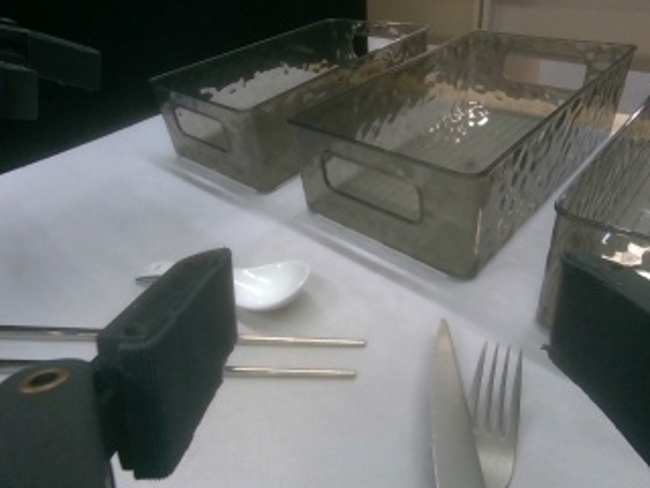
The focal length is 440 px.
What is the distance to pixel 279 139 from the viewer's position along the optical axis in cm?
37.3

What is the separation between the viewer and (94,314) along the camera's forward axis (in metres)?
0.30

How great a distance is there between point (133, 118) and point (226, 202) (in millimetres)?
330

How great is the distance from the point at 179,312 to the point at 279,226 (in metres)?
0.28

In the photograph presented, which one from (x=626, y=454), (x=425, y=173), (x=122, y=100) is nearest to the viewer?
(x=626, y=454)

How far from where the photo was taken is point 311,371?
0.767ft

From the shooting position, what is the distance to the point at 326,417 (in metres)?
0.21

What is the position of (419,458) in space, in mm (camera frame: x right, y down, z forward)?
(42, 94, 191)

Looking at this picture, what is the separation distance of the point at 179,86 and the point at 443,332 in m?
0.35

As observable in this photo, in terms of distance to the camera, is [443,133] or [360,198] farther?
[443,133]

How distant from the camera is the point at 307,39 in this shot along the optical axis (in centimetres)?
54.6

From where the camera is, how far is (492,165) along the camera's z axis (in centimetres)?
23.0

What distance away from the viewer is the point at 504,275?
27.0cm

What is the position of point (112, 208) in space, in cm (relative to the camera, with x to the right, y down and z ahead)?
(-18.7, -3.2, 40.3)

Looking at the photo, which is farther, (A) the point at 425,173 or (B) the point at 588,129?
(B) the point at 588,129

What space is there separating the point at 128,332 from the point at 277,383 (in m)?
0.18

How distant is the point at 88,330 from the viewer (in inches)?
11.09

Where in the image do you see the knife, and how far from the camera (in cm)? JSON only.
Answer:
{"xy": [451, 417], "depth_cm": 19.9}
